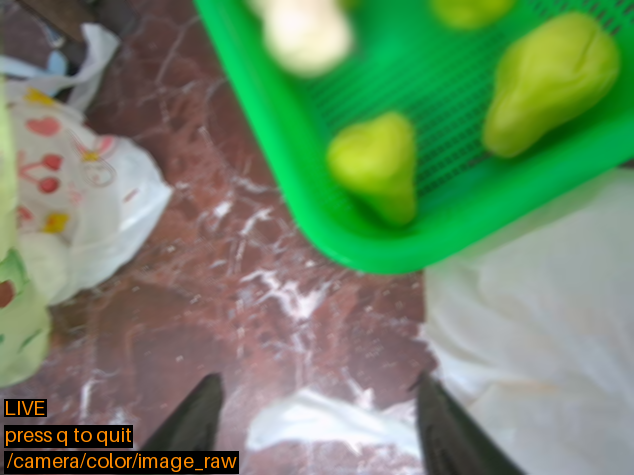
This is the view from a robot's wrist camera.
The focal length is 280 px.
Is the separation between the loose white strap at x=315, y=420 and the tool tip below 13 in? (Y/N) Y
